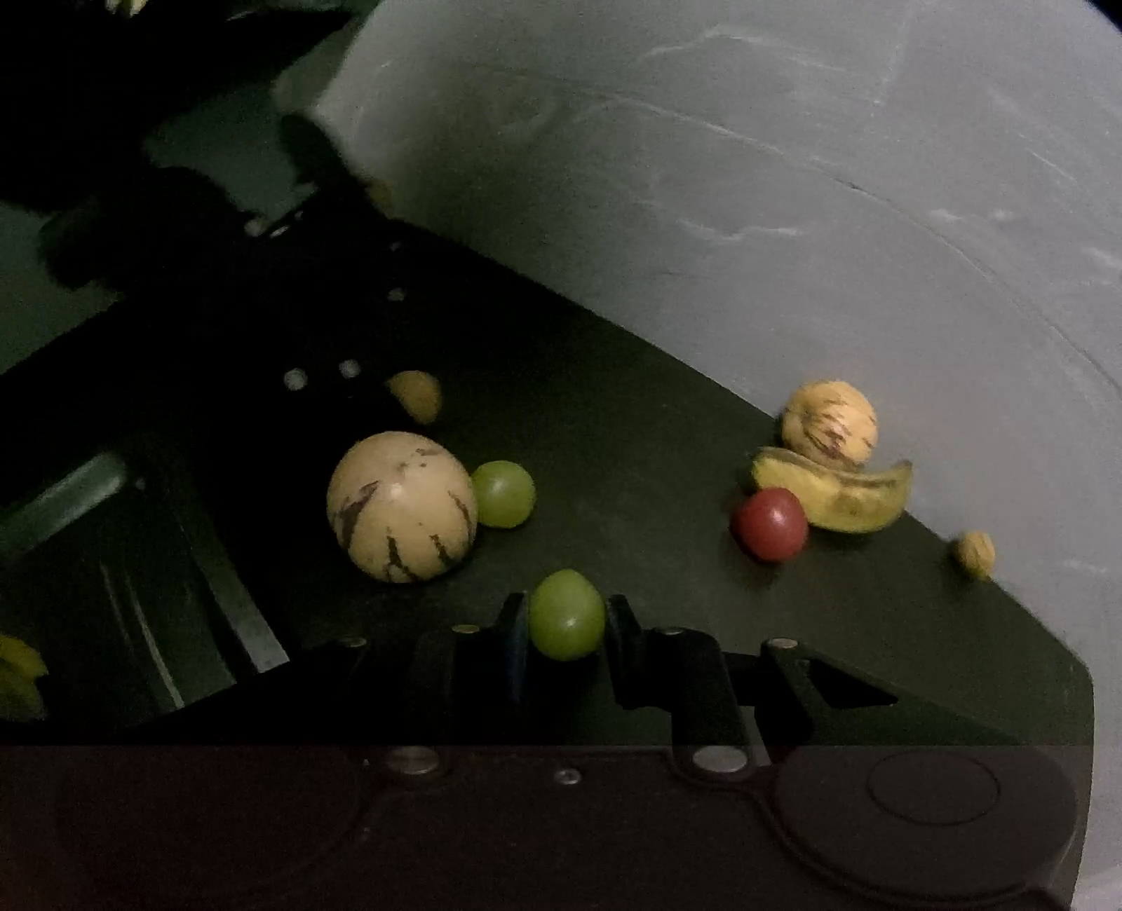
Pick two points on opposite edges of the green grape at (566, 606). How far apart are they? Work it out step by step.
Actual size ≈ 2.8 cm
Edges: (566, 569), (566, 660)
Size in pixels = 660 − 569 = 91 px
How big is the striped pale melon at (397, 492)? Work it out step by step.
Actual size ≈ 5.2 cm
Edges: (383, 433), (418, 581)
Size in pixels = √((418 − 383)² + (581 − 433)²) = 152 px
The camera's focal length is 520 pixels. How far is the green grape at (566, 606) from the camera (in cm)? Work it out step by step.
Distance = focal length × actual size ÷ size in pixels = 520 × 2.8 ÷ 91 = 16.0 cm
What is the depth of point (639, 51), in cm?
23.4
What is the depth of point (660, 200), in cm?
28.7
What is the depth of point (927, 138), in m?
0.175
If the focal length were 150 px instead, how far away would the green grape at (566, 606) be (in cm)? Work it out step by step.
Distance = focal length × actual size ÷ size in pixels = 150 × 2.8 ÷ 91 = 4.6 cm
